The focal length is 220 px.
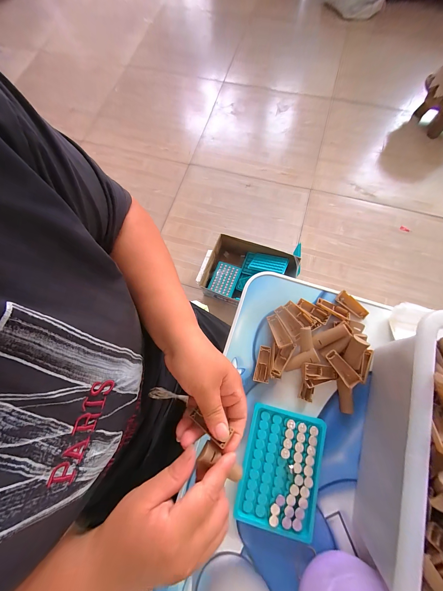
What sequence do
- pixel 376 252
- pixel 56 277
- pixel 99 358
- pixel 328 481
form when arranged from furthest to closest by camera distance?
pixel 376 252
pixel 328 481
pixel 99 358
pixel 56 277

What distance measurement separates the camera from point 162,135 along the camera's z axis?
1109 mm

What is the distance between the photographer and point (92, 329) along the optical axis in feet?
0.62

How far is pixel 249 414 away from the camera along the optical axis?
30.8 cm

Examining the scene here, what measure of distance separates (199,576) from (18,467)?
26.0cm

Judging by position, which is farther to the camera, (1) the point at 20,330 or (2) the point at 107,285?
(2) the point at 107,285

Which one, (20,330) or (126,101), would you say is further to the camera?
(126,101)

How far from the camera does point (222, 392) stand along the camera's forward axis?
0.23 m

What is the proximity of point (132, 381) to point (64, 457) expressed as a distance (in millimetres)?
76

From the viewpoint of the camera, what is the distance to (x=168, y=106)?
1125 millimetres

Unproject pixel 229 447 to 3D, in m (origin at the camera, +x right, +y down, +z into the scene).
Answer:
(0.008, 0.158, 0.227)

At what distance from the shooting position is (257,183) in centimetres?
104.6

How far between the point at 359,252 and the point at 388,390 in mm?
782

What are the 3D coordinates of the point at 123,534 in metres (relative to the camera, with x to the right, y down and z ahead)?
(-0.080, 0.195, 0.179)

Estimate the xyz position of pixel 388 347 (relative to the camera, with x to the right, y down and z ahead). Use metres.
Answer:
(0.229, 0.072, 0.300)

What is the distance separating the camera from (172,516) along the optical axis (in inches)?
6.95

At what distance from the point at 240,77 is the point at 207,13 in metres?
0.78

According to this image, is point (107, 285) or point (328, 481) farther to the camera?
point (328, 481)

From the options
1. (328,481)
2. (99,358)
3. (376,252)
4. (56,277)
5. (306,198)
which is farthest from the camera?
(306,198)

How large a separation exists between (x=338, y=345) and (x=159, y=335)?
244 millimetres

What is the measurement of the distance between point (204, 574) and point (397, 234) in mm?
1202

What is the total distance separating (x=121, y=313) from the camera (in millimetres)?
223

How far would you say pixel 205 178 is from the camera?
3.531ft
